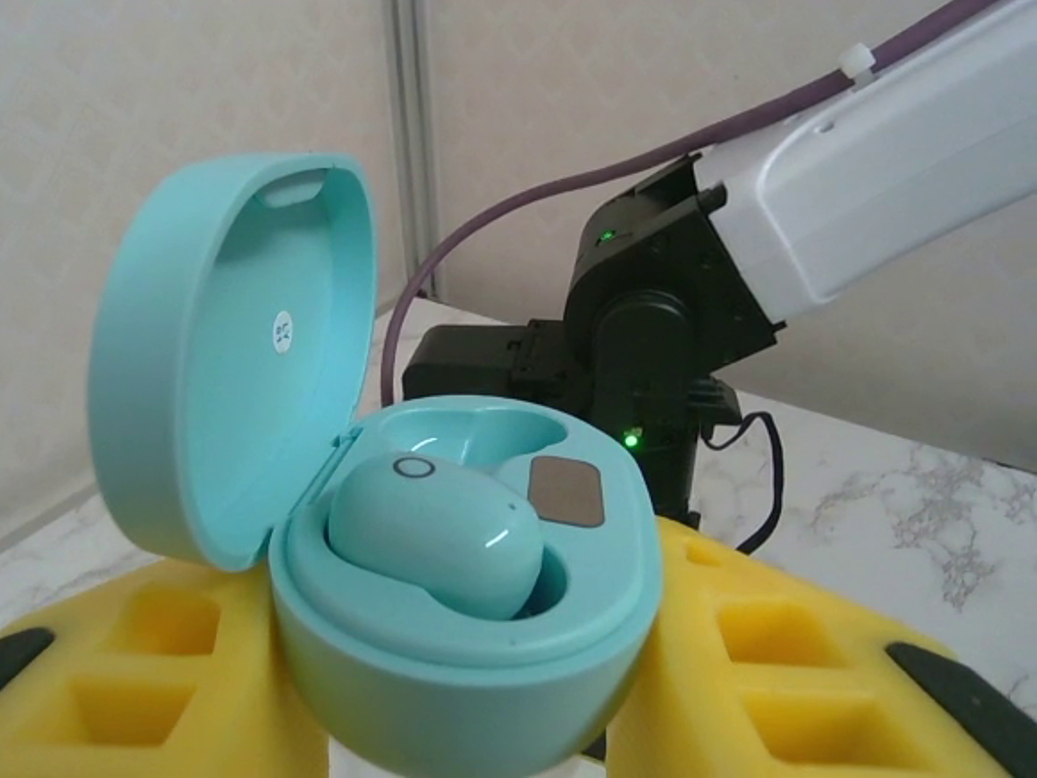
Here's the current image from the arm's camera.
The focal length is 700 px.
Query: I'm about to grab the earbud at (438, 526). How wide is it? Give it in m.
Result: 0.013 meters.
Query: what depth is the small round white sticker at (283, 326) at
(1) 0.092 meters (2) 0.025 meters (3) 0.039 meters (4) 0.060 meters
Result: (1)
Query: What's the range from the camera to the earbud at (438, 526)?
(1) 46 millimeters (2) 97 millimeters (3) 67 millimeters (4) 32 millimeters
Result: (3)
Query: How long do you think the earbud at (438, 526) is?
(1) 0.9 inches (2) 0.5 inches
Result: (1)
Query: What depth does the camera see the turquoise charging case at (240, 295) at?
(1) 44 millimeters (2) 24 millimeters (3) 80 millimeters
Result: (3)
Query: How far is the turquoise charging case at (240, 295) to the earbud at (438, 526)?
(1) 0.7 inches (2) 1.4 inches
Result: (2)
